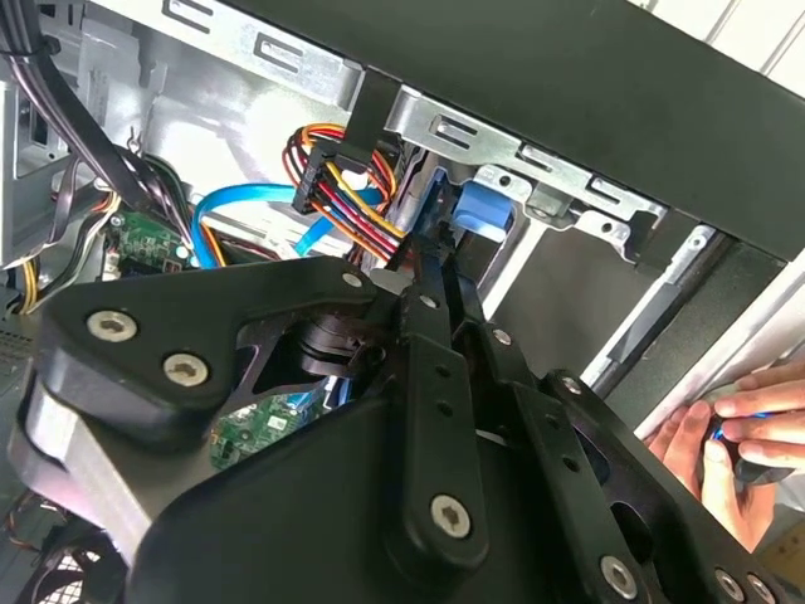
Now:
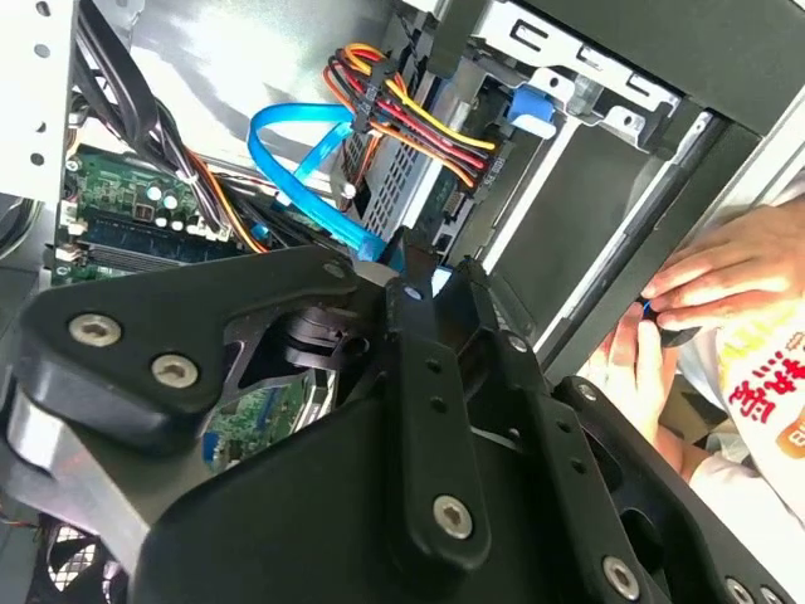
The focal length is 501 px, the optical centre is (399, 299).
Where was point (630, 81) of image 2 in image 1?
[592, 185]
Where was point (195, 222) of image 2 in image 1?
hidden
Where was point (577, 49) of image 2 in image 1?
[516, 148]
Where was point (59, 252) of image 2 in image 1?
hidden
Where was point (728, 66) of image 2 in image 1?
[723, 174]
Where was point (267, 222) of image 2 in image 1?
hidden
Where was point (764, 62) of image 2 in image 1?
[775, 172]
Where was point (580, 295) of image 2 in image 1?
hidden
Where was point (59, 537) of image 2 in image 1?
[59, 564]
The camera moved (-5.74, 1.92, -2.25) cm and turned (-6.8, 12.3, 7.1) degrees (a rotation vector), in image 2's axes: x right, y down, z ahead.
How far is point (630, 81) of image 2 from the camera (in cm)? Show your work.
Match in image 1: (592, 185)
Lens distortion: small
With the camera's turn undone = (592, 185) rotated by (6.8, -12.3, -7.1) degrees = (463, 112)
Shift in x = 463 - 630 = -167 px
Pixels from centre = 463 - 399 = 64 px
Depth = (focal length * move right - pixels from centre * move ahead) / shift = (501 * (-5.74) - 64 * (-2.25)) / (-167) = (-2875.74 - (-144)) / (-167) = -2731.74 / (-167) = 16.4 cm
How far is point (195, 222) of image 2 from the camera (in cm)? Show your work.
Match in image 1: hidden, so can't triangulate
Depth by eye ~ 30.3 cm
